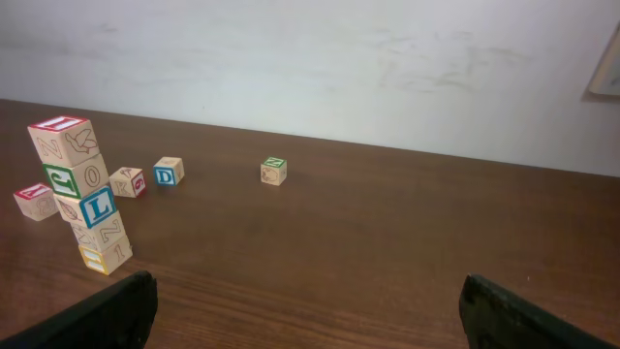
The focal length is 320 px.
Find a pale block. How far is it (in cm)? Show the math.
Position in the image: (35, 197)
Endpoints: (30, 187), (43, 218)
Size in the image = √((43 - 30)² + (218 - 187)²) = 34 px
Physical size ≈ 4.1 cm
Depth = focal length · physical size / size in the image = 320 · 4.1 / 34 = 38.6 cm
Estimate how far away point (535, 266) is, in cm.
35.2
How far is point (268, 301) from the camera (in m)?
0.294
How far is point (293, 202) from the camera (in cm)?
43.6
